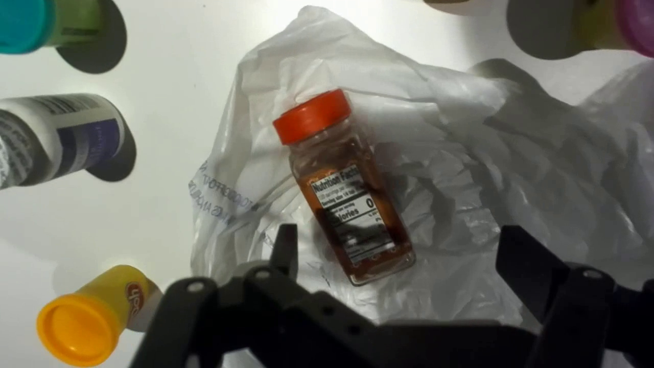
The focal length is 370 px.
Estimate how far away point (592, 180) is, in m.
0.229
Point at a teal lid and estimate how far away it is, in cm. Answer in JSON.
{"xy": [23, 37], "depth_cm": 18.3}
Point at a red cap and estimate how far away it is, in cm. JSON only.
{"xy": [325, 110], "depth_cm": 18.8}
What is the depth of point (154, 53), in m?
0.233
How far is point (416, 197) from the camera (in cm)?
23.4
